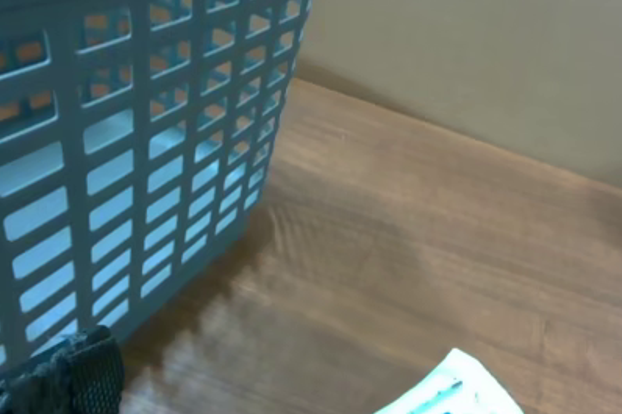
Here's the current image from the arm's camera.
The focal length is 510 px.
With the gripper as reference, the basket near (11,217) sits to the left.
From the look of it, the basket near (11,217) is 20.1 centimeters from the camera.
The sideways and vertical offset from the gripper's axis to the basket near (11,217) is 14.6 centimeters to the left and 3.2 centimeters down.
